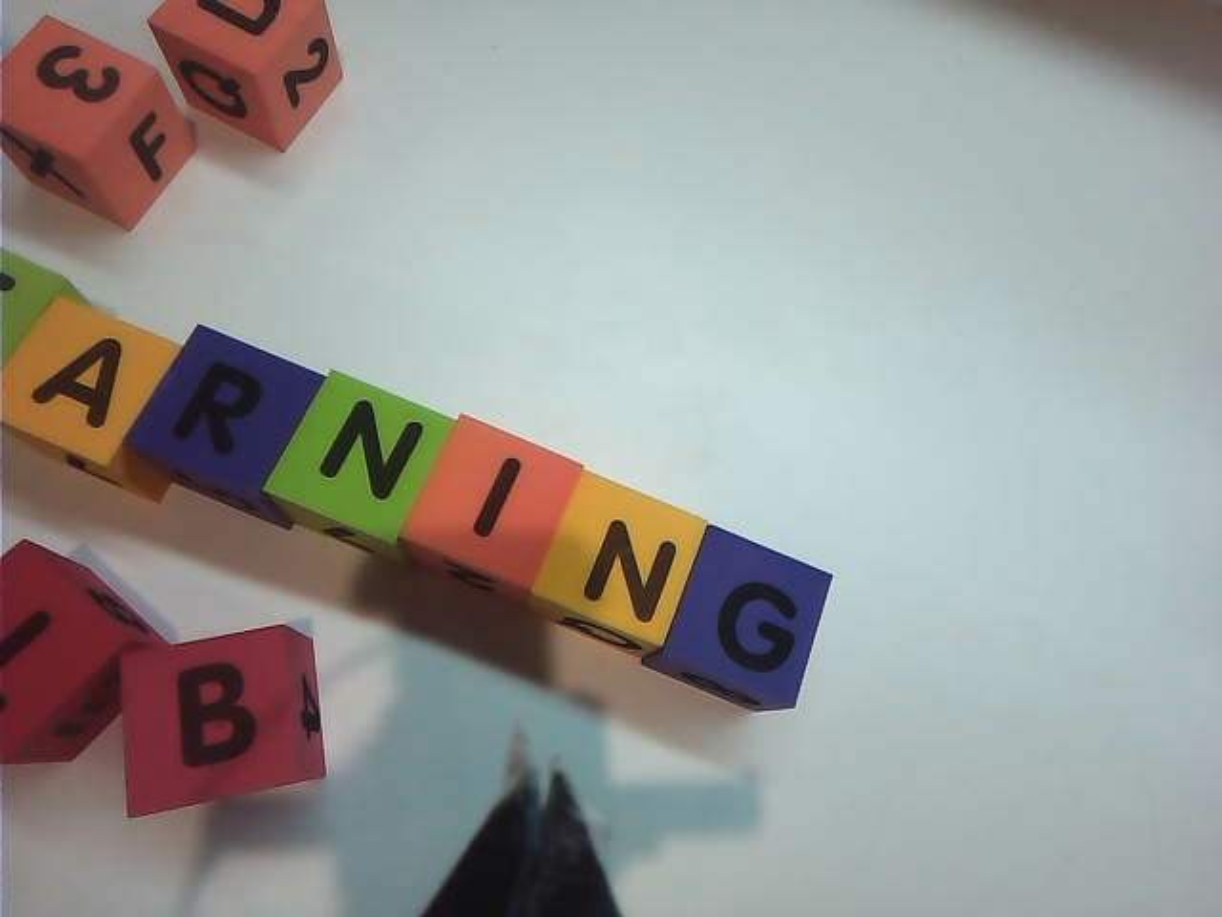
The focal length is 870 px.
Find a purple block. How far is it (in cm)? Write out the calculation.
Position in the image: (739, 639)
Opposite edges: (681, 596), (810, 650)
Size in pixels = √((810 − 681)² + (650 − 596)²) = 140 px
Actual size ≈ 5.0 cm
Distance from the camera = focal length × actual size / size in pixels = 870 × 5.0 / 140 = 31.1 cm
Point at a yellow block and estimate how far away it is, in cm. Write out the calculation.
Position in the image: (613, 577)
Opposite edges: (555, 539), (680, 591)
Size in pixels = √((680 − 555)² + (591 − 539)²) = 135 px
Actual size ≈ 4.8 cm
Distance from the camera = focal length × actual size / size in pixels = 870 × 4.8 / 135 = 30.9 cm
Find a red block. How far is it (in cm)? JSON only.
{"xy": [65, 625], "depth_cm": 27.5}
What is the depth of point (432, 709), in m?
0.33
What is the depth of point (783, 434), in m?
0.39
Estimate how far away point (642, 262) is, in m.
0.40
